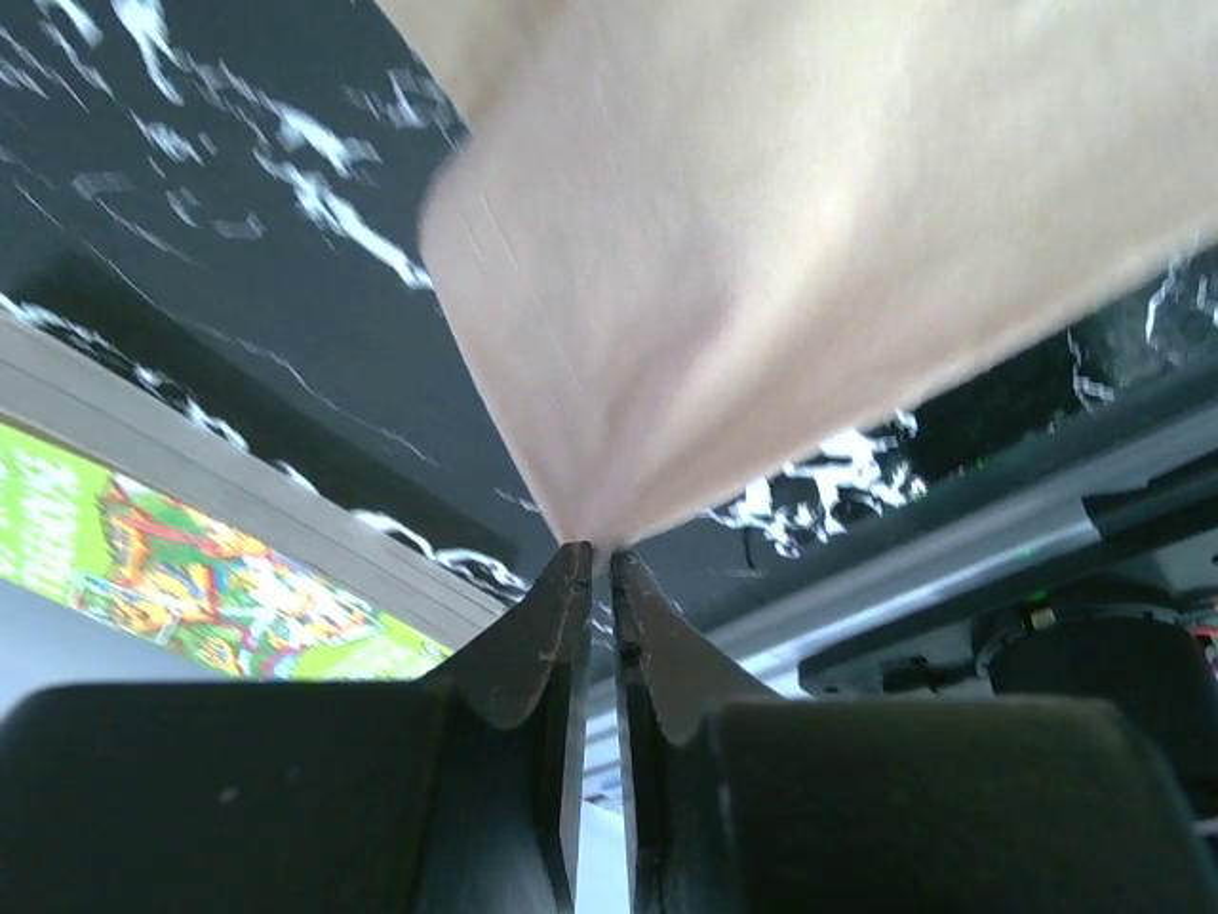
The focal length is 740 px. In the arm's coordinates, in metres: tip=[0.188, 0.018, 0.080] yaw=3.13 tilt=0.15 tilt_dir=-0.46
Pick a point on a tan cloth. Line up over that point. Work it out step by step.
Tan cloth: pixel (729, 229)
Where the gripper would land: (642, 342)
Gap right in the image ≈ 0.020 m
Gap up in the image ≈ 0.034 m
Image right, in the arm's axes = (cos(yaw), sin(yaw)) = (cos(3.13), sin(3.13)) = (-1.000, 0.012)
Image up, in the arm's axes = (-sin(yaw), cos(yaw)) = (-0.012, -1.000)
Move = gap right × image right + gap up × image up = 0.020 × (-1.000, 0.012) + 0.034 × (-0.012, -1.000) = (-0.020, -0.034) m
Target = tip + move = (0.188, 0.018) + (-0.020, -0.034) = (0.168, -0.016) m
Distance to move = √((-0.020)² + (-0.034)²) = 0.039 m
Lined up already (within 0.02 m)? 0.039 ≥ 0.02, so no
